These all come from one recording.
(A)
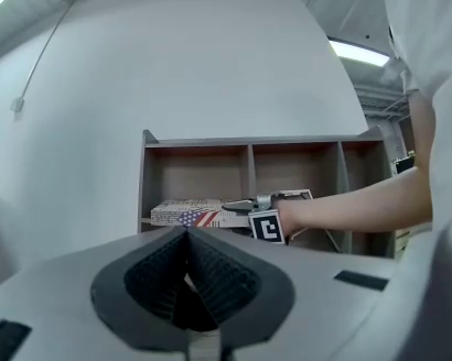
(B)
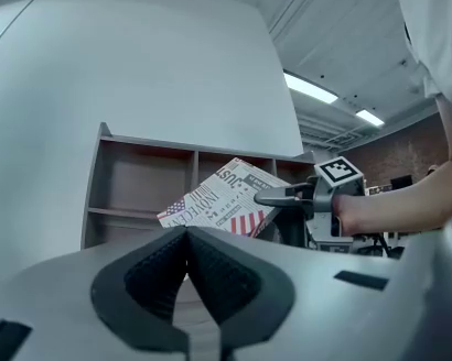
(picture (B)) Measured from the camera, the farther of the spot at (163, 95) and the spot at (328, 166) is the spot at (163, 95).
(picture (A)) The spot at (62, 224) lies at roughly 48.1 centimetres from the camera.
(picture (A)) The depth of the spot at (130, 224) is 52.2 centimetres.
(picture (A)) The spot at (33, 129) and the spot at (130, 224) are 74.5 centimetres apart.
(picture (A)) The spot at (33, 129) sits 46.8 centimetres from the camera.
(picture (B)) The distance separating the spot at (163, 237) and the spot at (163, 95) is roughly 54.1 centimetres.
